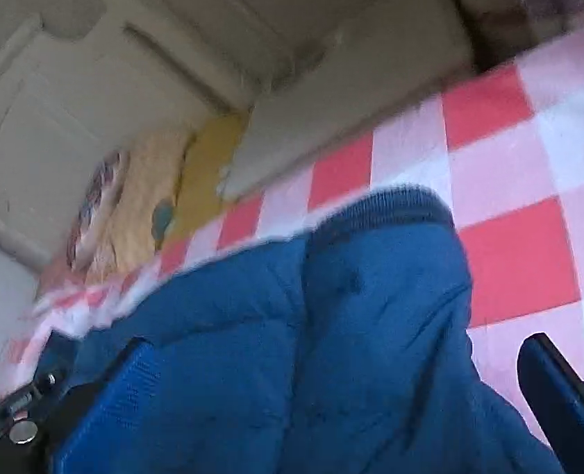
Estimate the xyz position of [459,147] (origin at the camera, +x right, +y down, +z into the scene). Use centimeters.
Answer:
(9.8, -5.3, 23.7)

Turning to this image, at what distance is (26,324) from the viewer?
725mm

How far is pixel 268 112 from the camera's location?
887 mm

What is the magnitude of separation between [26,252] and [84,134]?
1.032 meters

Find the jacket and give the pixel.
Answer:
[339,387]

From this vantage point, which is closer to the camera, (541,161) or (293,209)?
(541,161)

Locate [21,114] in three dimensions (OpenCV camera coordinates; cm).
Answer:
(-90.4, -38.4, 117.7)

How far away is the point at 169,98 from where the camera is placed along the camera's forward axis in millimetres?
1081

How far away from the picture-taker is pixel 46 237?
5.701ft

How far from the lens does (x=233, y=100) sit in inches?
41.25

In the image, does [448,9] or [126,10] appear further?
[126,10]

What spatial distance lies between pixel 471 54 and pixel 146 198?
78.4 centimetres

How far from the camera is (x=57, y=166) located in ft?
4.445

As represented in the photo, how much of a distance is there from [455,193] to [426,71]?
41.3cm

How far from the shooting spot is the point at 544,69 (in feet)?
0.697

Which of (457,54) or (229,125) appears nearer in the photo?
(457,54)

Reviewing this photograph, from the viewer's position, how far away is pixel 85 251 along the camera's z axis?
3.378ft

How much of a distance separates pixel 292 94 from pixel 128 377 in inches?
32.13
